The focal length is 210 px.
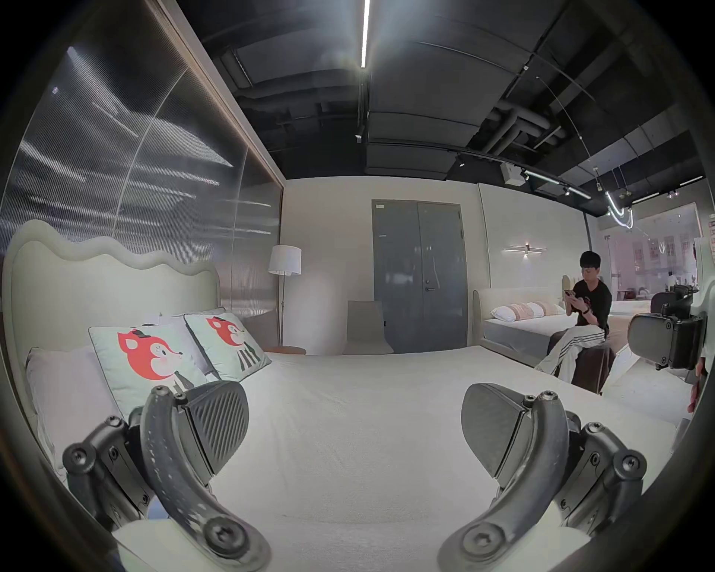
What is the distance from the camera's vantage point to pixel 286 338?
2839 mm

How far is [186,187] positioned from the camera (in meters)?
1.038

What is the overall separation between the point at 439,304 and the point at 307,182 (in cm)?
278.3

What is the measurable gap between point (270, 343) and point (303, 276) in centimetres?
103.7

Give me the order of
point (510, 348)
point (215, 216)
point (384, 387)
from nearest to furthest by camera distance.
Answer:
1. point (384, 387)
2. point (215, 216)
3. point (510, 348)

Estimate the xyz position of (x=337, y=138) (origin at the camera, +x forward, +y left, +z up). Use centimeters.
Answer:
(308.5, 35.7, 255.1)

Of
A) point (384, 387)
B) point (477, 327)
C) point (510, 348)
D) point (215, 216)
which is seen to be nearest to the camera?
point (384, 387)

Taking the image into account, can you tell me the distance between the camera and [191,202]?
44.15 inches

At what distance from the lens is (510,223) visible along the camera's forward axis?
3036 mm

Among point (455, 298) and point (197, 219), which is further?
point (455, 298)

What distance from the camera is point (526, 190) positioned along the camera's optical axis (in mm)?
3108

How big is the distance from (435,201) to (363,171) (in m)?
1.237

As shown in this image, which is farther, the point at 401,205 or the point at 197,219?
the point at 401,205

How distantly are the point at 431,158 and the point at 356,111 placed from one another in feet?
4.753

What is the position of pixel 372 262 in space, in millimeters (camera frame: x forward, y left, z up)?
(2993, -205, 331)

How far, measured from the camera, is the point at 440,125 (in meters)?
1.845

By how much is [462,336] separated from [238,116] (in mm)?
4047

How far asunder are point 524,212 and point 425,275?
2509 mm

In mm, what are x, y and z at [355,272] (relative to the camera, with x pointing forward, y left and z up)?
(2974, 38, 180)

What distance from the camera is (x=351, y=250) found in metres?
2.992

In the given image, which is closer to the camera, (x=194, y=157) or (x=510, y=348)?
(x=194, y=157)

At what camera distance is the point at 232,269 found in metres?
1.753

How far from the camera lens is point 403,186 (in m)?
3.062
